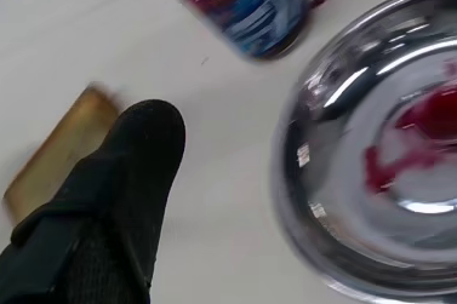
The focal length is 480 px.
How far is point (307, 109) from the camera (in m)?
0.239
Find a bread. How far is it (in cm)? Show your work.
Location: (81, 131)
Endpoints: (12, 218), (108, 97)
Apparent size = sqrt((108 - 12)**2 + (218 - 97)**2) = 154 px
Physical size ~ 11.3 cm
Distance from the camera = focal length * physical size / apparent size = 480 * 11.3 / 154 = 35.2 cm
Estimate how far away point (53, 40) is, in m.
0.552
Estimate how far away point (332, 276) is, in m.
0.172
